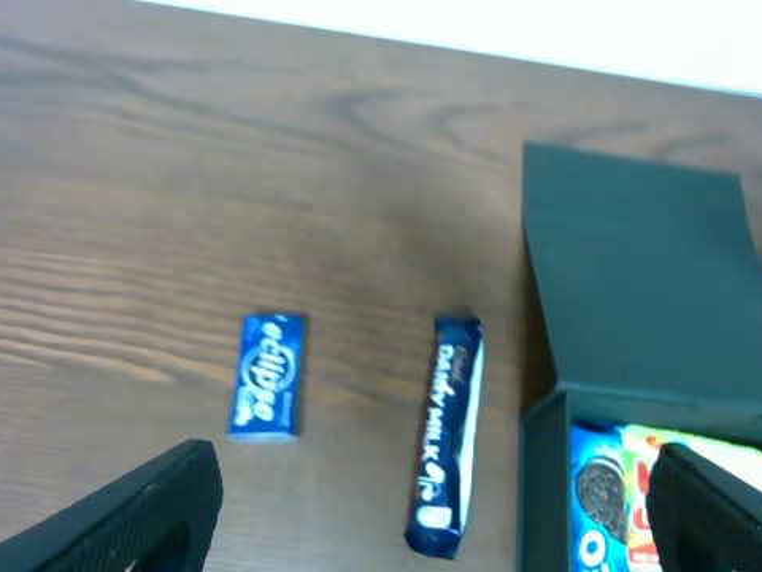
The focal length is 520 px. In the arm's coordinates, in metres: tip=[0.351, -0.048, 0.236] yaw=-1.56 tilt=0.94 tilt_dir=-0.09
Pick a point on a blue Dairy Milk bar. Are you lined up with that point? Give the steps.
Blue Dairy Milk bar: pixel (451, 432)
Going straight down, the gripper lands at: (374, 524)
Gap right in the image: about 0.044 m
Gap up in the image: about 0.052 m
Image right, in the arm's axes = (cos(yaw), sin(yaw)) = (cos(-1.56), sin(-1.56)) = (0.011, -1.000)
Image up, in the arm's axes = (-sin(yaw), cos(yaw)) = (1.000, 0.011)
Move = gap right * image right + gap up * image up = 0.044 * (0.011, -1.000) + 0.052 * (1.000, 0.011) = (0.052, -0.043) m
Target = tip + move = (0.351, -0.048) + (0.052, -0.043) = (0.403, -0.091) m
Length of the move = sqrt(0.052^2 + (-0.043)^2) = 0.067 m
Lined up (within 0.02 m)? 0.067 >= 0.02, so no
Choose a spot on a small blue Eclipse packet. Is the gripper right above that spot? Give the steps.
Small blue Eclipse packet: pixel (265, 374)
Going straight down, the gripper lands at: (374, 524)
Gap right in the image: about -0.072 m
Gap up in the image: about 0.083 m
Image right, in the arm's axes = (cos(yaw), sin(yaw)) = (cos(-1.56), sin(-1.56)) = (0.011, -1.000)
Image up, in the arm's axes = (-sin(yaw), cos(yaw)) = (1.000, 0.011)
Move = gap right * image right + gap up * image up = -0.072 * (0.011, -1.000) + 0.083 * (1.000, 0.011) = (0.082, 0.073) m
Target = tip + move = (0.351, -0.048) + (0.082, 0.073) = (0.433, 0.025) m
Length of the move = sqrt(0.082^2 + 0.073^2) = 0.110 m
Lined up (within 0.02 m)? 0.110 >= 0.02, so no
